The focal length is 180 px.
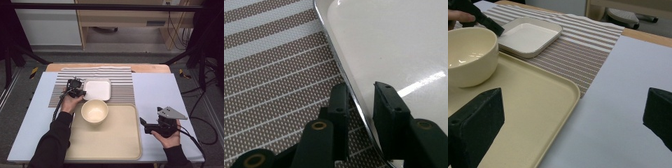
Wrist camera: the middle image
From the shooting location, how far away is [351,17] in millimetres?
137

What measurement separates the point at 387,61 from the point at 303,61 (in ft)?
0.193

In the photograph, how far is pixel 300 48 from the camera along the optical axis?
12.9cm

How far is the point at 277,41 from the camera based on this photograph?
131mm

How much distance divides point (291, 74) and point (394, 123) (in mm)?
77

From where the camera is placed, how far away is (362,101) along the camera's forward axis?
105 millimetres

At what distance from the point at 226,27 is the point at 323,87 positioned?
0.088 meters

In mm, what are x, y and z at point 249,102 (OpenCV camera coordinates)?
(-55, 12, 115)

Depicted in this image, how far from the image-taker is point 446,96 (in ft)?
0.372

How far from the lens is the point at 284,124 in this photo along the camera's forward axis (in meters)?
0.110

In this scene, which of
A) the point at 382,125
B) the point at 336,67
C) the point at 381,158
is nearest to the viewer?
the point at 382,125

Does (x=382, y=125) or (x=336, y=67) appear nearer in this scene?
(x=382, y=125)

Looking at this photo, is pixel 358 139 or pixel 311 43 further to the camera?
pixel 311 43

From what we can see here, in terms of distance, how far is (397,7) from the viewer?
0.140 meters

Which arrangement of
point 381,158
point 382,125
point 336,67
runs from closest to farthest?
point 382,125 < point 381,158 < point 336,67

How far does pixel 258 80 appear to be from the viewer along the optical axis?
12.0cm

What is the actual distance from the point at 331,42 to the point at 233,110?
7.7cm

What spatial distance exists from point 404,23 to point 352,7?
0.137ft

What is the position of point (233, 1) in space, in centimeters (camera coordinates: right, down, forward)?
(-8.1, -6.5, 14.5)

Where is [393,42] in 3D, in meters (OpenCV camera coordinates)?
(0.042, -0.031, 0.129)

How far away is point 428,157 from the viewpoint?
0.051 m

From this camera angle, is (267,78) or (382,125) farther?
(267,78)

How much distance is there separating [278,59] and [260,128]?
48 millimetres
